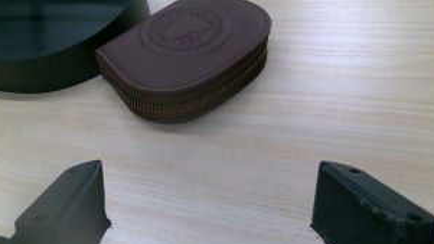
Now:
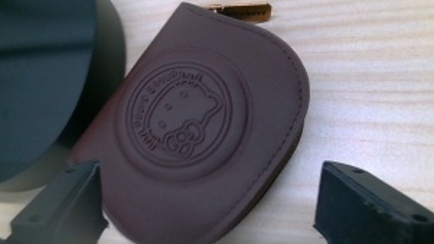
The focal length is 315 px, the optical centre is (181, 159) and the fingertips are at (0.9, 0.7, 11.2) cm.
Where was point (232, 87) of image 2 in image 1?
[224, 19]
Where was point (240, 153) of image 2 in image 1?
[223, 46]
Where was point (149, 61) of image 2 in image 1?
[170, 6]
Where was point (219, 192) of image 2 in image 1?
[207, 63]
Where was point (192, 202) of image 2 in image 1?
[187, 67]
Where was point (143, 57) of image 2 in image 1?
[166, 5]
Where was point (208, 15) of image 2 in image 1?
out of view
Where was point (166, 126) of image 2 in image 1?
[176, 33]
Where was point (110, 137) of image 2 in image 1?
[134, 37]
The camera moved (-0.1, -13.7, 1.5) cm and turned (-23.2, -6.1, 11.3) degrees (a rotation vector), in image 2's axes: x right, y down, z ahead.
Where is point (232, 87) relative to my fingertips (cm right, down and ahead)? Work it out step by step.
Match in image 1: (224, 19)
Lens distortion: small
Without the rotation = (224, 19) rotated by (23.2, 6.1, -11.3) degrees = (226, -199)
Disparity in y = -199 - 87 = -286 px
Pixels from centre = -199 - 159 = -358 px
Depth = (focal length * move down - pixels from centre * move ahead) / disparity = (315 * (-13.7) - (-358) * 1.5) / (-286) = (-4315.5 - (-537)) / (-286) = -3778.5 / (-286) = 13.2 cm
Right of the camera = (x - centre x) * depth / focal length = (232 - 181) * 13.2 / 315 = 2.1 cm
Down from the camera = (y - centre y) * depth / focal length = (87 - 159) * 13.2 / 315 = -3.0 cm
Offset = (right, down, depth) - fingertips = (2.1, -3.0, 13.2) - (0.9, 0.7, 11.2) = (1.2, -3.7, 2.0) cm
Between the fingers? no
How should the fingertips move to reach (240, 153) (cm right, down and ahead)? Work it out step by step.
Match in image 1: (223, 46)
Lens distortion: small
Without the rotation = (223, 46) rotated by (23.2, 6.1, -11.3) degrees = (230, -151)
Disparity in y = -151 - 153 = -304 px
Pixels from centre = -151 - 159 = -310 px
Depth = (focal length * move down - pixels from centre * move ahead) / disparity = (315 * (-13.7) - (-310) * 1.5) / (-304) = (-4315.5 - (-465)) / (-304) = -3850.5 / (-304) = 12.7 cm
Right of the camera = (x - centre x) * depth / focal length = (240 - 181) * 12.7 / 315 = 2.4 cm
Down from the camera = (y - centre y) * depth / focal length = (153 - 159) * 12.7 / 315 = -0.2 cm
Offset = (right, down, depth) - fingertips = (2.4, -0.2, 12.7) - (0.9, 0.7, 11.2) = (1.5, -0.9, 1.5) cm
Between the fingers? no
